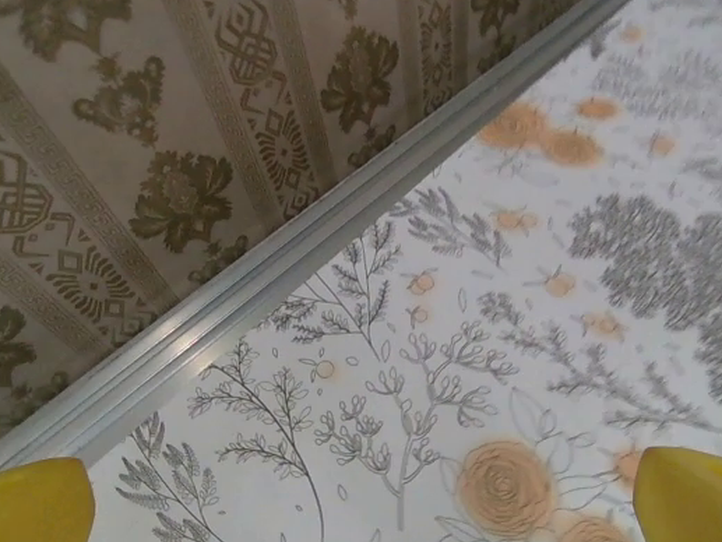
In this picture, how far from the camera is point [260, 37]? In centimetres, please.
~28.9 centimetres
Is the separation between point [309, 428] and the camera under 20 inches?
Yes
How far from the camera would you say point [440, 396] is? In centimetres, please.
~25.1 centimetres
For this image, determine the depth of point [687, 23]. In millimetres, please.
~378 millimetres
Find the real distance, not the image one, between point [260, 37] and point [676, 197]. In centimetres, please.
~24.0 centimetres
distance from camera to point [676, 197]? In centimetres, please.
~29.7 centimetres
